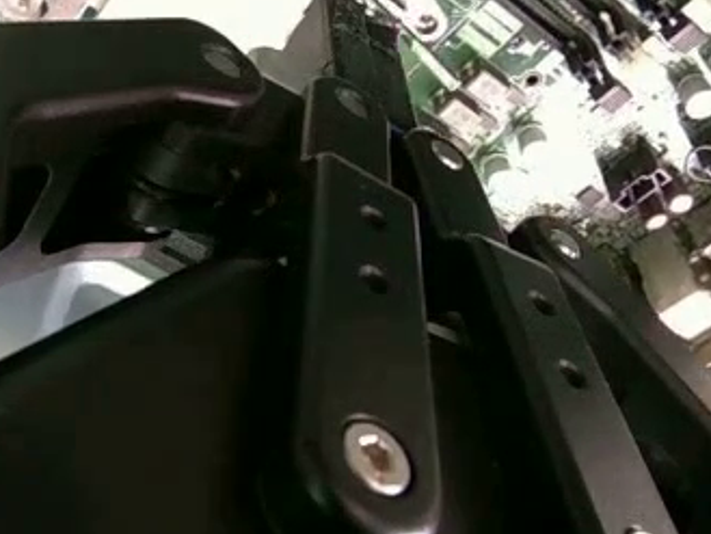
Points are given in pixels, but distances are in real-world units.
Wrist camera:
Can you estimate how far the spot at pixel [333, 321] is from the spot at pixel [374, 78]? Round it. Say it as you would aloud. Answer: Seven centimetres
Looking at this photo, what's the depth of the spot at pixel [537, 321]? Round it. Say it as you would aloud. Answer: Ten centimetres
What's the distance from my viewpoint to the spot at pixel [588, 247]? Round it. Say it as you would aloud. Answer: Fourteen centimetres
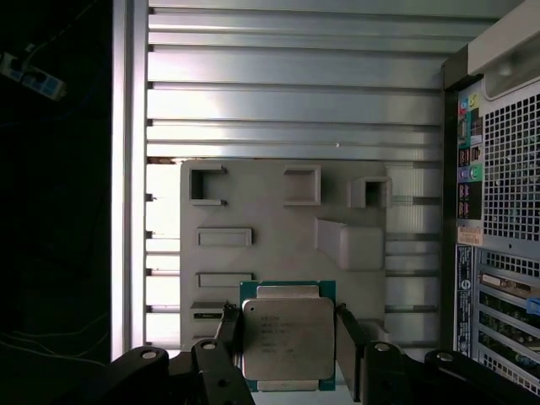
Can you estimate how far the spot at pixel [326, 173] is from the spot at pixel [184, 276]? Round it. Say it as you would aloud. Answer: Eighteen centimetres
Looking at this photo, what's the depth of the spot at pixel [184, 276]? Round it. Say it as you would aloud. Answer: Thirty-five centimetres
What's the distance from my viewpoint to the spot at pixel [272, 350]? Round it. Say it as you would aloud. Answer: Fifteen centimetres
